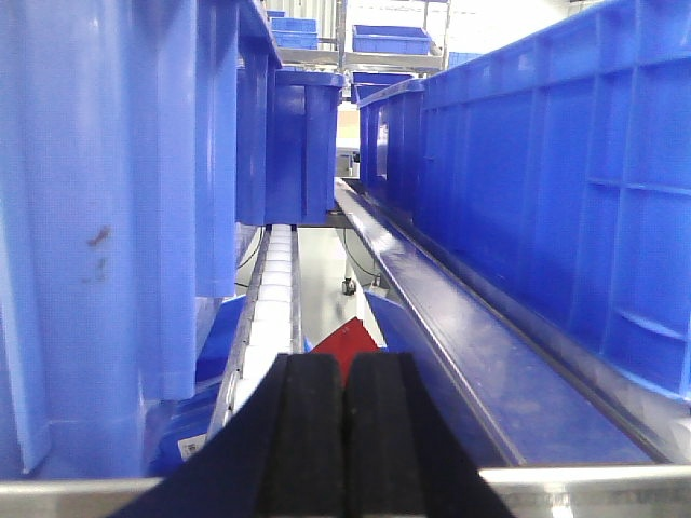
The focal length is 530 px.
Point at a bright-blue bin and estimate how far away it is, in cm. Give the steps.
Location: (390, 113)
Edge pixels: (388, 204), (391, 86)
Apparent span = sqrt((391 - 388)**2 + (204 - 86)**2) = 118 px
Actual span ~ 16.1 cm
Depth = focal length * actual span / apparent span = 530 * 16.1 / 118 = 72.3 cm
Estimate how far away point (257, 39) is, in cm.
41.0
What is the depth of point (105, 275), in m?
0.149
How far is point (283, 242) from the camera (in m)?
0.531
